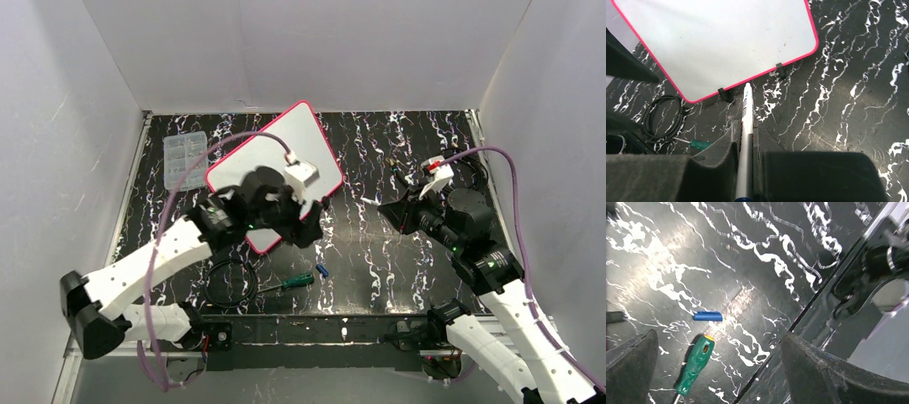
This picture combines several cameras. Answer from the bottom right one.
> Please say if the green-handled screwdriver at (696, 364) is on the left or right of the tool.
left
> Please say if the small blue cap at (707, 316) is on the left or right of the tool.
left
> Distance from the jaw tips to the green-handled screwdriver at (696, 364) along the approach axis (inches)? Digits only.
2.8
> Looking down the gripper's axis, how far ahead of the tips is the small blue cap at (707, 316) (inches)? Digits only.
5.4
